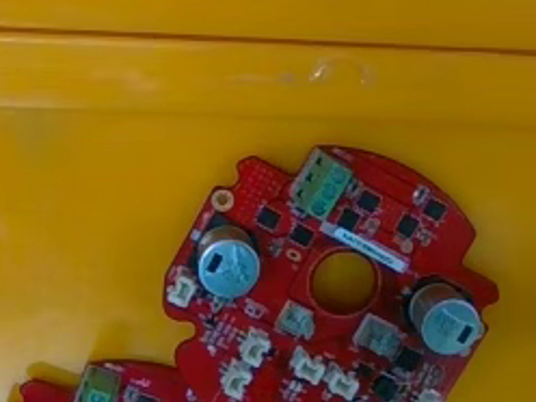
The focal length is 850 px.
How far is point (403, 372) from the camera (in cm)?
24.8
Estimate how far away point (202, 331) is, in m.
0.24
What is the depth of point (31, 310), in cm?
25.2
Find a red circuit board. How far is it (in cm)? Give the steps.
Position in the image: (277, 364)
Edges: (192, 229), (459, 372)
Span in the image = √((459 − 192)² + (372 − 229)²) = 303 px
Actual span ≈ 9.0 cm
Distance from the camera = focal length × actual span / span in the image = 850 × 9.0 / 303 = 25.2 cm
